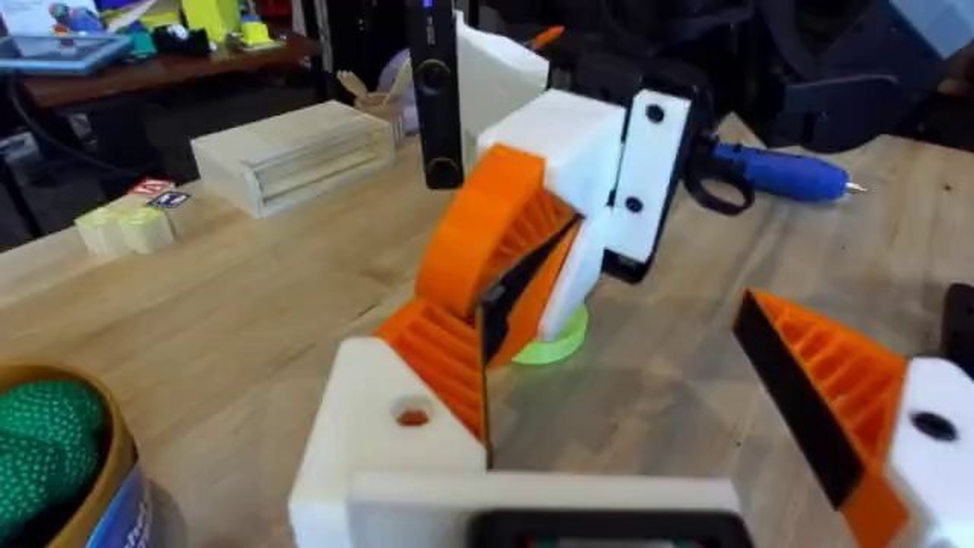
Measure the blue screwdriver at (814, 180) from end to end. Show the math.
True size ~ 15.9 cm
Opposite edges: (734, 166), (866, 189)
Size in the image = sqrt((866 - 734)**2 + (189 - 166)**2) = 134 px
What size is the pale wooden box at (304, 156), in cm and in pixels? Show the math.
True size ~ 21.6 cm
Opposite edges: (204, 185), (391, 132)
Size in the image = sqrt((391 - 204)**2 + (185 - 132)**2) = 194 px
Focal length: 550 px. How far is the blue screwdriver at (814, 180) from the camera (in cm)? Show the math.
Depth = focal length * true size / size in the image = 550 * 15.9 / 134 = 65.3 cm
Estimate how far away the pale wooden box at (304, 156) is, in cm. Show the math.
Depth = focal length * true size / size in the image = 550 * 21.6 / 194 = 61.2 cm
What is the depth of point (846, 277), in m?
0.513
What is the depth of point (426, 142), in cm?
36.2
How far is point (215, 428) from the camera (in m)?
0.359
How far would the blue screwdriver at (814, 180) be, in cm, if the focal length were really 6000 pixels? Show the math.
Depth = focal length * true size / size in the image = 6000 * 15.9 / 134 = 711.9 cm
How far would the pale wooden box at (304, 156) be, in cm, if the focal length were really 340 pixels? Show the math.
Depth = focal length * true size / size in the image = 340 * 21.6 / 194 = 37.9 cm
